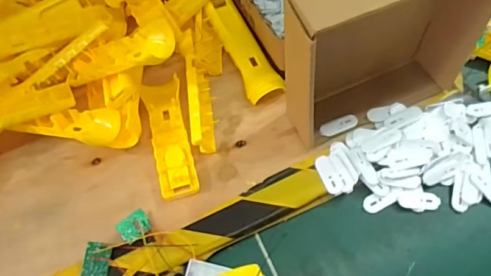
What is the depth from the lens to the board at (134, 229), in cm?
44.9
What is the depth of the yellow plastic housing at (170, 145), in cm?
50.5
